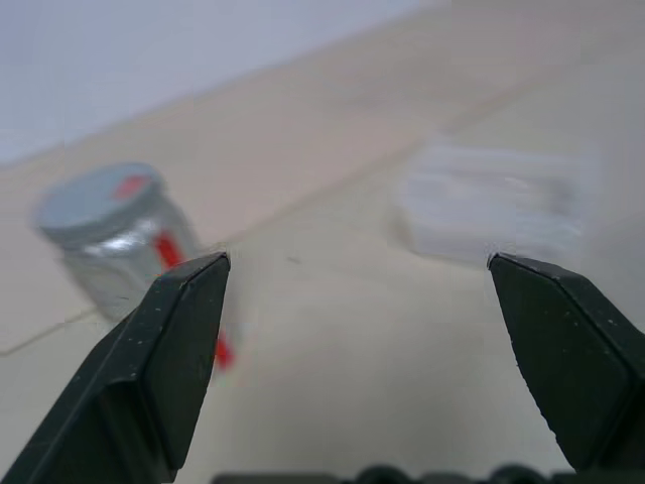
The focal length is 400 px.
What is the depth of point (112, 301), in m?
0.173
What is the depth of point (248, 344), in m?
0.217
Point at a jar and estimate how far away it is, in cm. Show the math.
Location: (121, 242)
Edge pixels: (66, 268), (166, 194)
Size in pixels = √((166 − 66)² + (268 − 194)²) = 124 px
Real size ≈ 5.0 cm
Depth = focal length × real size / size in pixels = 400 × 5.0 / 124 = 16.1 cm
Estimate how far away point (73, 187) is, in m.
0.173
